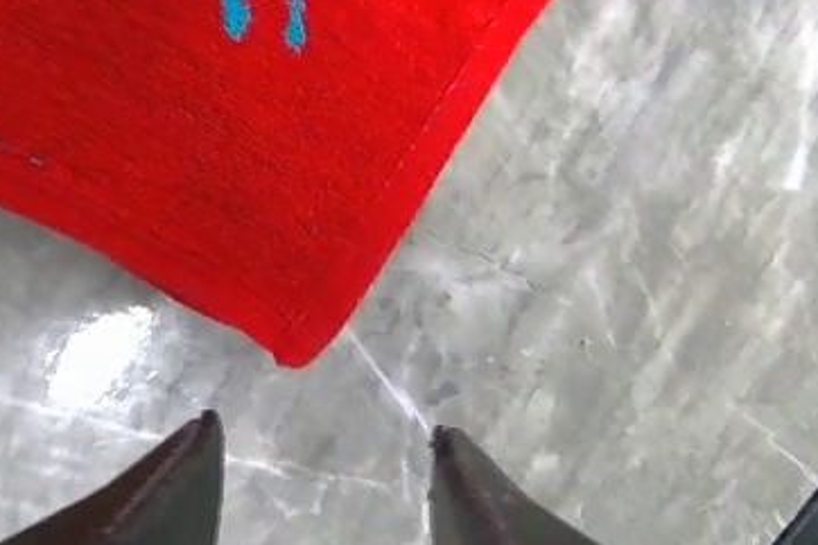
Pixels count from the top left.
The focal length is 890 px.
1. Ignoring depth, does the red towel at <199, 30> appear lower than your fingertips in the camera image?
no
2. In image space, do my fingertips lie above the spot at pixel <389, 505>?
yes
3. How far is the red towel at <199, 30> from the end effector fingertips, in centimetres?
7.5
